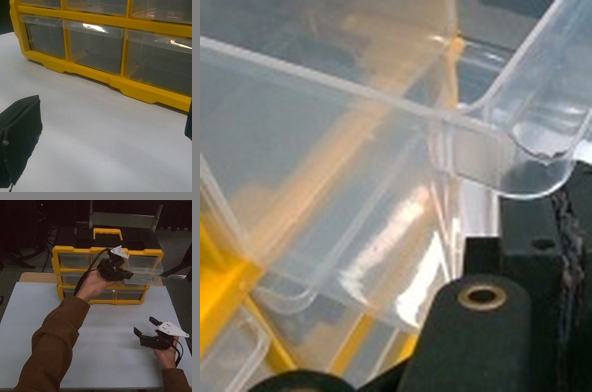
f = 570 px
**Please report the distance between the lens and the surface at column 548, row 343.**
83mm

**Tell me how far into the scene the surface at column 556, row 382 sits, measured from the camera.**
84mm

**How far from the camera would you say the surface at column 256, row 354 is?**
182mm

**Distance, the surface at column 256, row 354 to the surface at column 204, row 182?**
69mm

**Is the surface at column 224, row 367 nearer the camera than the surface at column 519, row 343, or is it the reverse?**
the surface at column 519, row 343

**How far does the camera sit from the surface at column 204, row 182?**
135mm

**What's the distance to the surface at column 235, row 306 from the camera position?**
172mm

